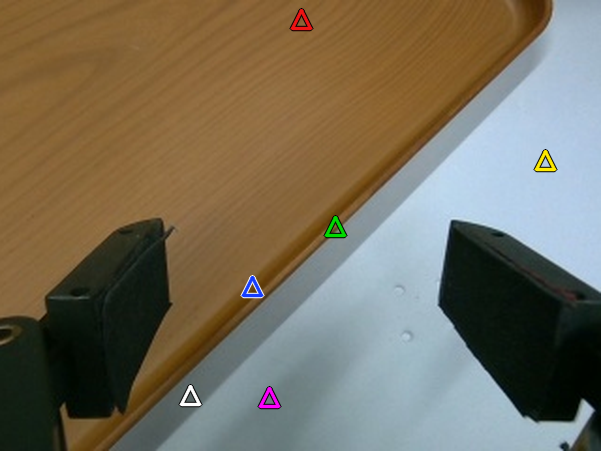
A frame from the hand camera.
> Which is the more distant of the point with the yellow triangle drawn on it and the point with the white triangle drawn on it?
point with the yellow triangle drawn on it
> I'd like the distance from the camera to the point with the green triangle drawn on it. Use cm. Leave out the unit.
14.0
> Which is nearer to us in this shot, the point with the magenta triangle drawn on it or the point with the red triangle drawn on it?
point with the magenta triangle drawn on it
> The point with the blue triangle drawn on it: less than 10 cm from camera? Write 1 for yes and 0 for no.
0
